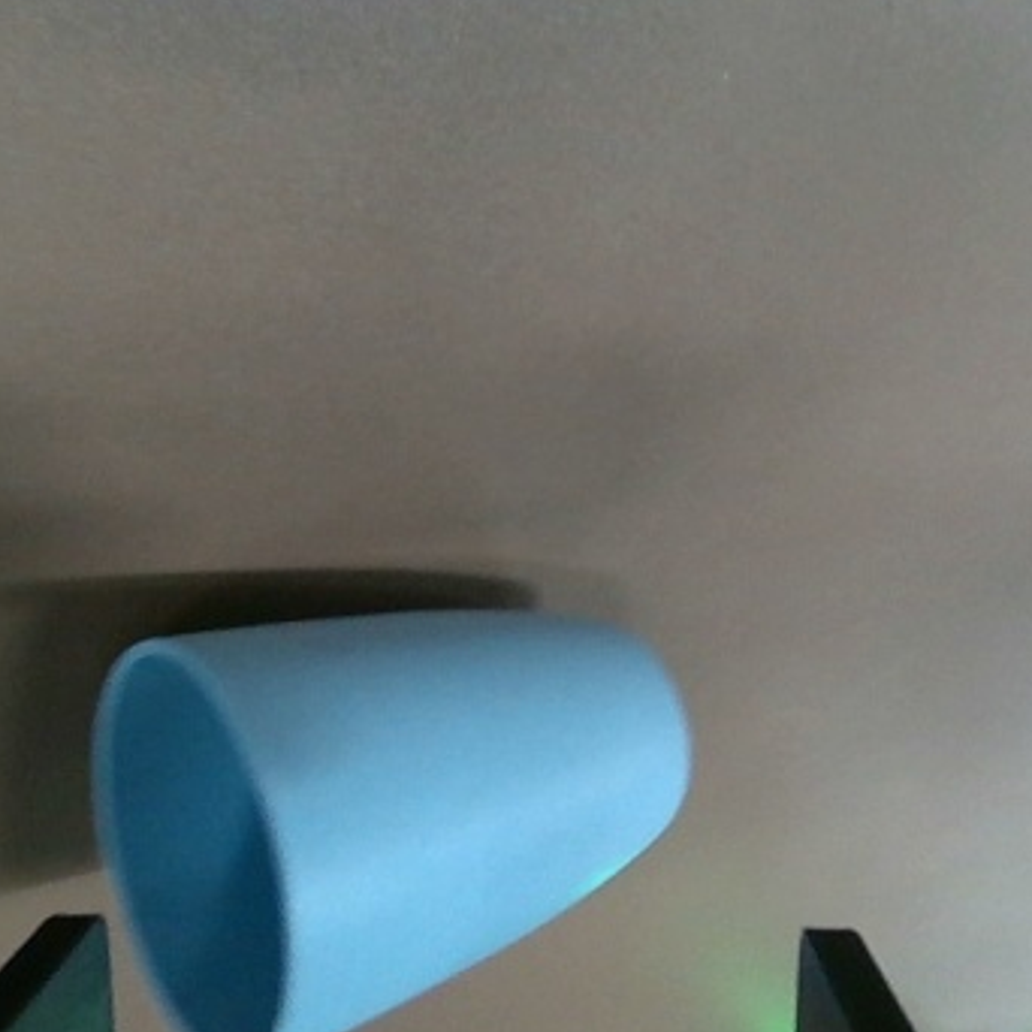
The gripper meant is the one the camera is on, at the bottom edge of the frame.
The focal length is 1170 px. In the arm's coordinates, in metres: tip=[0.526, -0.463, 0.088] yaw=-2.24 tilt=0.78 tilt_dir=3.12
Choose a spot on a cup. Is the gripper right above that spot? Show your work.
Cup: pixel (348, 807)
Where the gripper would land: (401, 904)
Gap right in the image ≈ -0.003 m
Gap up in the image ≈ 0.017 m
Image right, in the arm's axes = (cos(yaw), sin(yaw)) = (cos(-2.24), sin(-2.24)) = (-0.620, -0.784)
Image up, in the arm's axes = (-sin(yaw), cos(yaw)) = (0.784, -0.620)
Move = gap right × image right + gap up × image up = -0.003 × (-0.620, -0.784) + 0.017 × (0.784, -0.620) = (0.015, -0.008) m
Goal = tip + move = (0.526, -0.463) + (0.015, -0.008) = (0.541, -0.471) m
Length of the move = √(0.015² + (-0.008)²) = 0.017 m
Lined up (within 0.02 m)? 0.017 < 0.02, so yes
